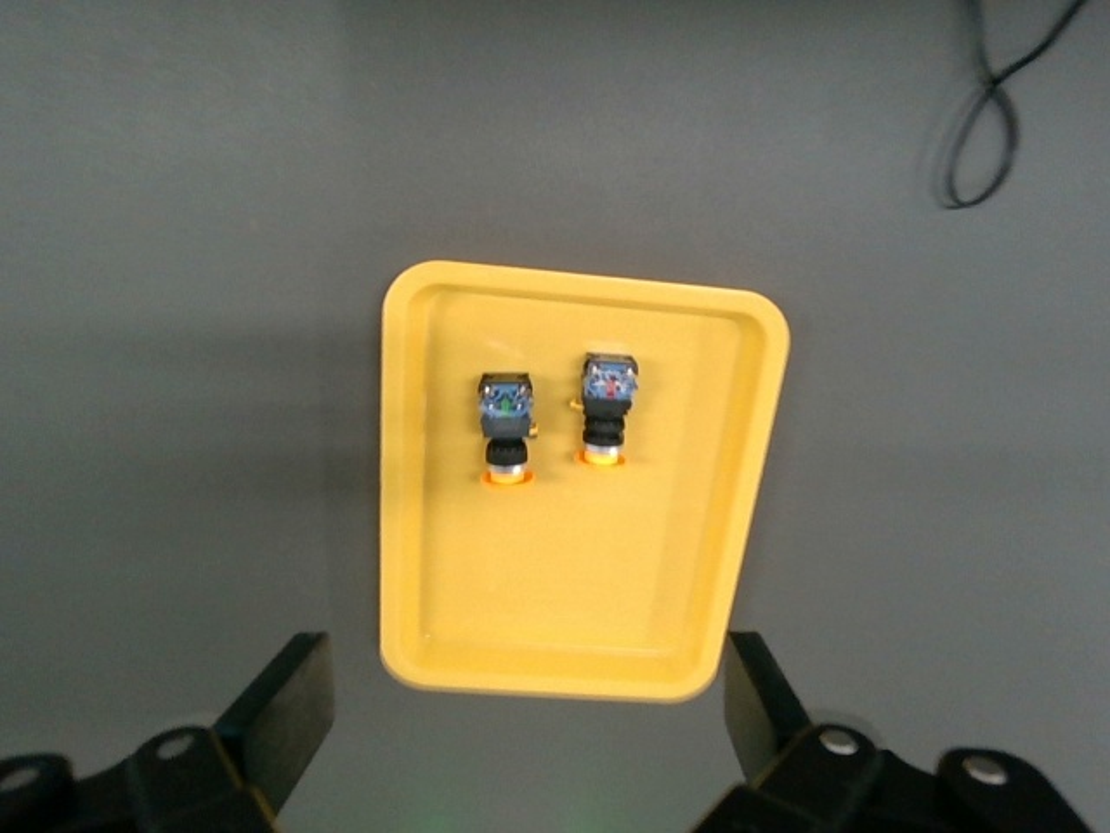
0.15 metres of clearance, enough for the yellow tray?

nope

